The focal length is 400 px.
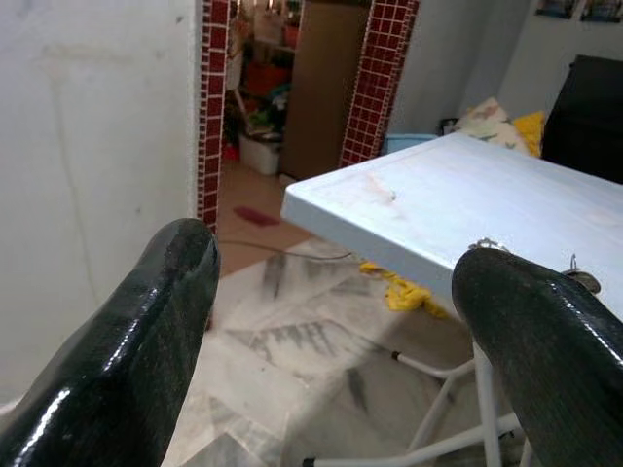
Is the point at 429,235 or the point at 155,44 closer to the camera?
the point at 429,235

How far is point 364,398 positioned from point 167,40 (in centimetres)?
104.7

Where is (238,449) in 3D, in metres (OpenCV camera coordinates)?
(-0.186, 0.528, 0.954)

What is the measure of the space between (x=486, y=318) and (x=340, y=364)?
4.021 ft

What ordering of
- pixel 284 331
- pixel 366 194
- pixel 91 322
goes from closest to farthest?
pixel 91 322, pixel 366 194, pixel 284 331

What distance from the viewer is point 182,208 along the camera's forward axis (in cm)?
103.3

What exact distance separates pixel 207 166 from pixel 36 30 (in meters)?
0.433

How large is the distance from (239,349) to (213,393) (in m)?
0.176

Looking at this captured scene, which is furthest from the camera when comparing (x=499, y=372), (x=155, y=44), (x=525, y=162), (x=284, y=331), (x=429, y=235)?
(x=284, y=331)

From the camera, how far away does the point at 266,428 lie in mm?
1013

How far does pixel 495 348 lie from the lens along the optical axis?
0.086 meters

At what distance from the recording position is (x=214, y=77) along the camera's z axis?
93.3cm

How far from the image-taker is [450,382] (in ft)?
3.585

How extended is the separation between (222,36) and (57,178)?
0.470 meters

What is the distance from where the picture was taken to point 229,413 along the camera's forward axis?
1.032 m

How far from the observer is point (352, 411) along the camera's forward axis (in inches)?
43.37

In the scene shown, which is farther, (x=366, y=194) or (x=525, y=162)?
(x=525, y=162)

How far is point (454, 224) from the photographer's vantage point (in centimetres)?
55.2

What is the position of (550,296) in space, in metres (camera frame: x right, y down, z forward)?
(0.042, 0.012, 0.071)

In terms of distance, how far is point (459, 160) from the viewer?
90.3 cm

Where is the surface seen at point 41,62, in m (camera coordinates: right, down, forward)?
(-0.482, -0.297, 0.695)

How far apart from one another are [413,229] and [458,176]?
332 millimetres
